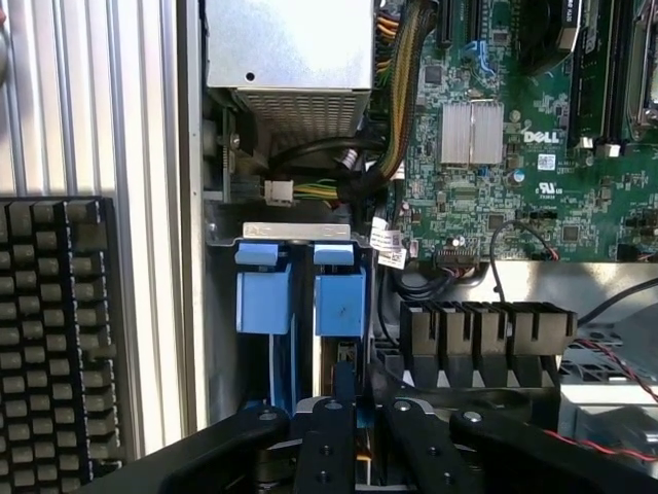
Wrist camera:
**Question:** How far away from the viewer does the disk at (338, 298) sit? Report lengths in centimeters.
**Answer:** approx. 17.1 cm

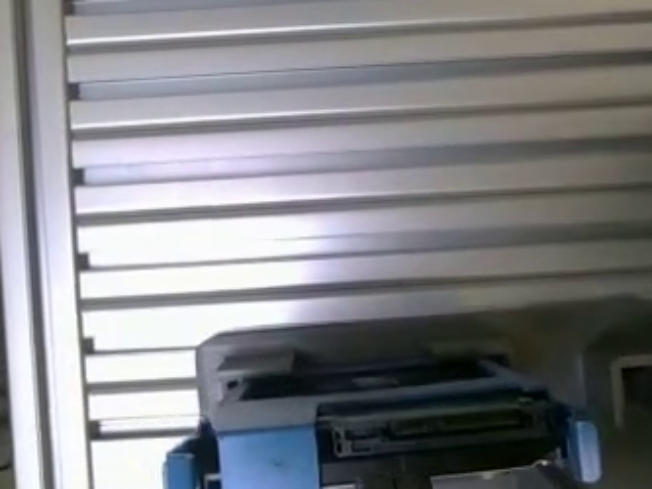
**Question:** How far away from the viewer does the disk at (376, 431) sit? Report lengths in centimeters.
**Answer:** approx. 20.7 cm

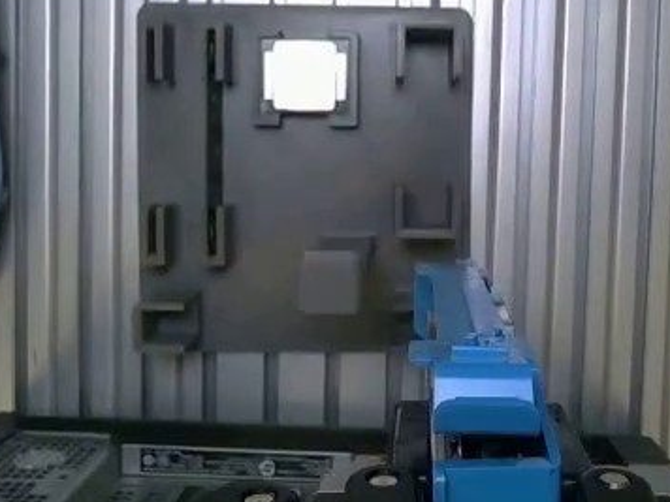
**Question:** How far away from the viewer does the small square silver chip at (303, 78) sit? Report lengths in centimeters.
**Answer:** approx. 44.2 cm

